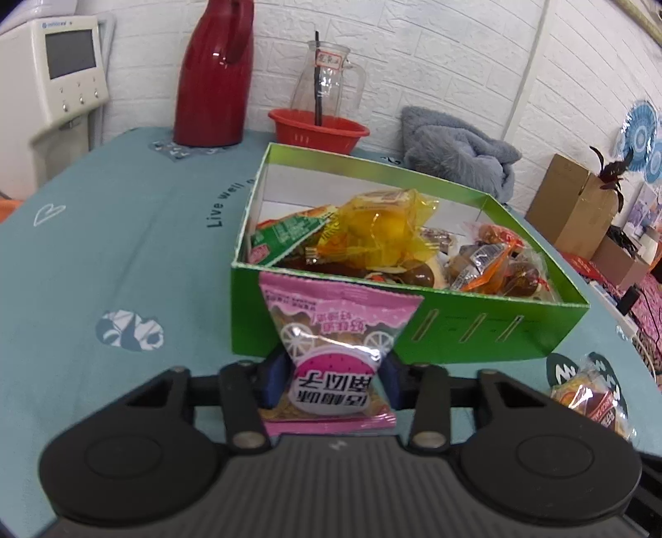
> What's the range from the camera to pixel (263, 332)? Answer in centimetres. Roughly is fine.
Approximately 16 cm
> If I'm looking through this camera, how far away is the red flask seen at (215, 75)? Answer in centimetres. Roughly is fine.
Approximately 39 cm
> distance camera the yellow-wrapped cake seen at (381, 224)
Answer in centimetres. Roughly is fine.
Approximately 18 cm
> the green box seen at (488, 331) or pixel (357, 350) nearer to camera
Pixel (357, 350)
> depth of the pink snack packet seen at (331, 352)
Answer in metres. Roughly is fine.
Approximately 0.13 m
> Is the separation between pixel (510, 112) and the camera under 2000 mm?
Yes
